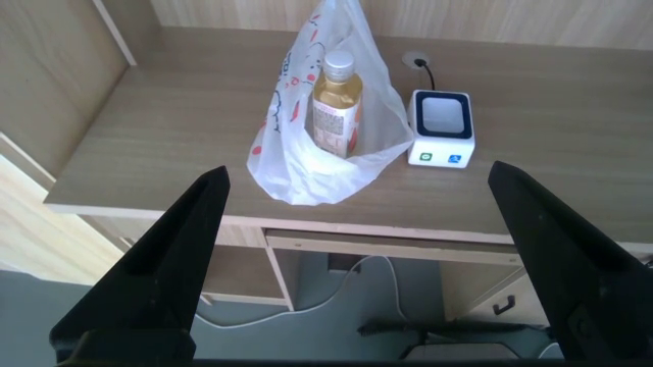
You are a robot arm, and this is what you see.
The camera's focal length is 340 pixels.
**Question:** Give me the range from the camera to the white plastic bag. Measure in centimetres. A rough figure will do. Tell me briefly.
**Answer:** Estimated at 48 cm.

